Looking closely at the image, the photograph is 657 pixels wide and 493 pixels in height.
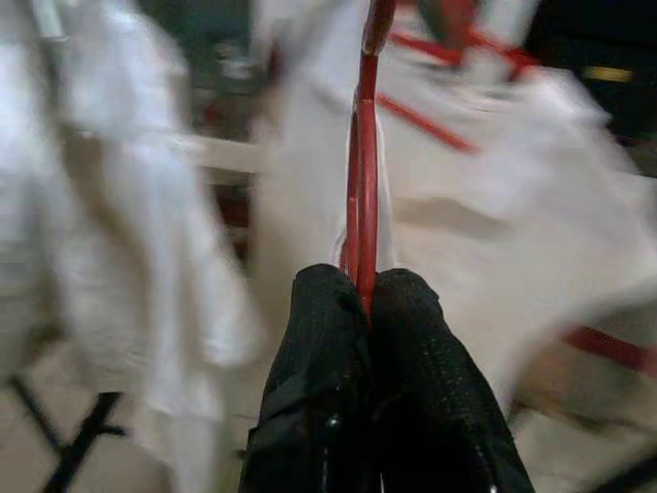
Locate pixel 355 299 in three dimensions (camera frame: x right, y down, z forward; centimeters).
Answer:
(0.5, 1.1, 7.7)

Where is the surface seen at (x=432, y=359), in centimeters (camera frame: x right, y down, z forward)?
(1.5, 1.8, 6.2)

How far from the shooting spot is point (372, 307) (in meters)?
0.081

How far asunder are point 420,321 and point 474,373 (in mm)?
12

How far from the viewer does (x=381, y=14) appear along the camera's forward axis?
0.314 feet

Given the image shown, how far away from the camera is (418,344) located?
2.54 inches

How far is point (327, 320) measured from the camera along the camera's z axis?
2.69 inches

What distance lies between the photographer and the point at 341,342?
6.4 centimetres

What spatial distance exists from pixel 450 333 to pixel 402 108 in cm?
23.4

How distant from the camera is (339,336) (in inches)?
2.56

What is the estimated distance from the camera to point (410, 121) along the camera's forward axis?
27.4 centimetres

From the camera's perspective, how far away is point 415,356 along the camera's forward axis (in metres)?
0.063

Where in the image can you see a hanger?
(361, 154)
